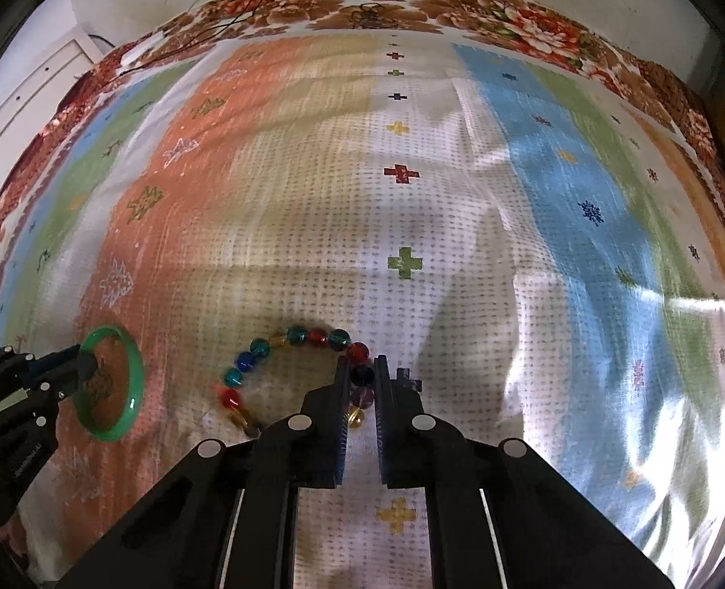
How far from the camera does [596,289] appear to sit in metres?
0.126

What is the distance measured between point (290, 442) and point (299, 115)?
0.737 ft

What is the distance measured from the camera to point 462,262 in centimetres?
13.5

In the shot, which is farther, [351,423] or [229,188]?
[229,188]

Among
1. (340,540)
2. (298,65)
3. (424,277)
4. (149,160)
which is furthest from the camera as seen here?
(298,65)

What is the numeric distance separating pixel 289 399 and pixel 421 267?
0.084m

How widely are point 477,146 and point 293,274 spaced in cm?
15.5

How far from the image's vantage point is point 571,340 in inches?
4.51

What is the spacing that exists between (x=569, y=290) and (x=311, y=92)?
0.253 m

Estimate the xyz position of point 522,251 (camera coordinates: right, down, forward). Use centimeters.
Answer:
(8.3, -2.2, 13.5)

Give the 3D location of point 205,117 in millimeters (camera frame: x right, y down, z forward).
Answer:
(-152, -170, 214)

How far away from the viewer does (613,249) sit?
0.139m

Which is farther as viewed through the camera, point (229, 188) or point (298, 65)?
point (298, 65)

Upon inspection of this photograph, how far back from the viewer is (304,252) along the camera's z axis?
142 millimetres

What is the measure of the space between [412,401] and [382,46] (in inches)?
15.36

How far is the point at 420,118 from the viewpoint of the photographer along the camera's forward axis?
19.1cm

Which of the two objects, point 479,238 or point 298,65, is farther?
point 298,65

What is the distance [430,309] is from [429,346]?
0.055 ft

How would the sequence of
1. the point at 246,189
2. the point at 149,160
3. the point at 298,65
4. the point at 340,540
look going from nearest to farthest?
the point at 340,540 < the point at 246,189 < the point at 149,160 < the point at 298,65

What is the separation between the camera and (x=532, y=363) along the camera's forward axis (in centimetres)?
11.3

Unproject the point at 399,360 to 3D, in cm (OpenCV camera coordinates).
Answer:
(1.5, 2.7, 11.9)

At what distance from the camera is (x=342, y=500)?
3.80 inches

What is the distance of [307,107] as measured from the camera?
0.203m
